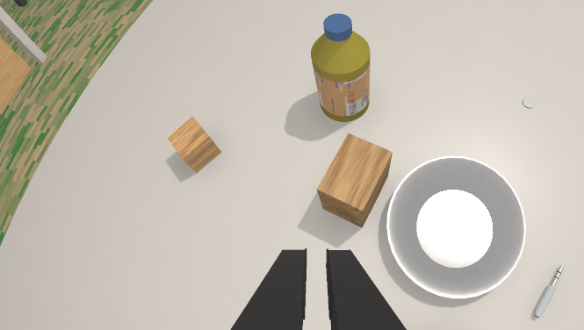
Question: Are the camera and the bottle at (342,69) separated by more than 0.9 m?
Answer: No.

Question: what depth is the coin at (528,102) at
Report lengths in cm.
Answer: Roughly 43.4 cm.

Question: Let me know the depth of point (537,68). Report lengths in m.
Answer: Somewhere near 0.455 m.

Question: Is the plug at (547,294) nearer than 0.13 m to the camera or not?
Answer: No.

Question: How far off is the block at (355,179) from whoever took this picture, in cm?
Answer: About 36.4 cm.

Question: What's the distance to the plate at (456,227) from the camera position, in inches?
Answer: Approximately 15.2 in.

